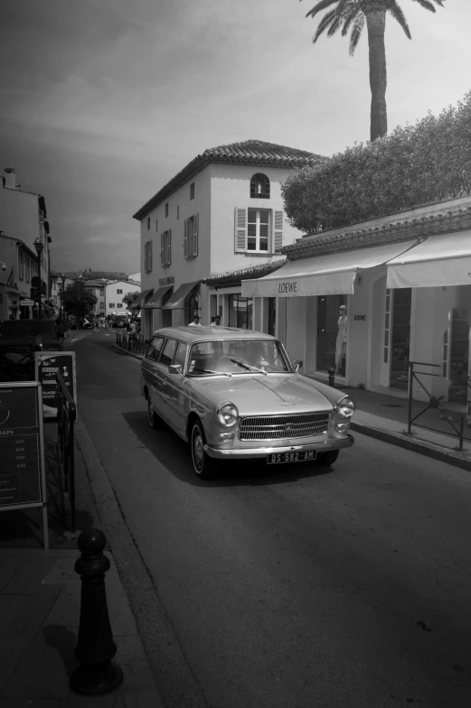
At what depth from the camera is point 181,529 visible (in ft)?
16.2

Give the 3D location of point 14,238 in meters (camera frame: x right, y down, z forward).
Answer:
(-14.01, -7.29, 35.03)

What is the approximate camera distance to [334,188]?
62.9ft

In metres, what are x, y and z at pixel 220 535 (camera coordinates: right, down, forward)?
(-0.13, 1.58, 4.80)

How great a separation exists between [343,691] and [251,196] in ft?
81.2

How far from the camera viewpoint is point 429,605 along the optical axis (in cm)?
367

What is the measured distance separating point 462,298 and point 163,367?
21.1 feet

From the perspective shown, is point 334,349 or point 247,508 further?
point 334,349

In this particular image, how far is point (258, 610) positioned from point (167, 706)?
3.32 feet

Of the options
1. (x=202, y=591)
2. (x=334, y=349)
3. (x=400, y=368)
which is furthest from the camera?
(x=334, y=349)

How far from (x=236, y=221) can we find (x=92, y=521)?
21.8 meters

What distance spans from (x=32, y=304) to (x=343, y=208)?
1169 inches

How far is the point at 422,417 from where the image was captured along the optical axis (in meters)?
9.79

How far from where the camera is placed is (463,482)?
6410 mm

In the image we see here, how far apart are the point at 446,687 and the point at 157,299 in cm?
3117

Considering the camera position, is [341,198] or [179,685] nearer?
[179,685]

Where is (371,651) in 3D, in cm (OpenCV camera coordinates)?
(77, 170, 316)

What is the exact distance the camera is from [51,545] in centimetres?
443

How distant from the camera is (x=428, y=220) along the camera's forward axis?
10688 mm

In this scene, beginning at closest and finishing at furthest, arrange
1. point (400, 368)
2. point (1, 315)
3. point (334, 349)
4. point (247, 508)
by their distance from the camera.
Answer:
point (247, 508) < point (400, 368) < point (334, 349) < point (1, 315)

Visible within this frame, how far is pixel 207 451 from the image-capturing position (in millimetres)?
6004

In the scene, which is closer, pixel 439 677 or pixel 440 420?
pixel 439 677

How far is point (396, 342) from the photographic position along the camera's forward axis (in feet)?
42.7
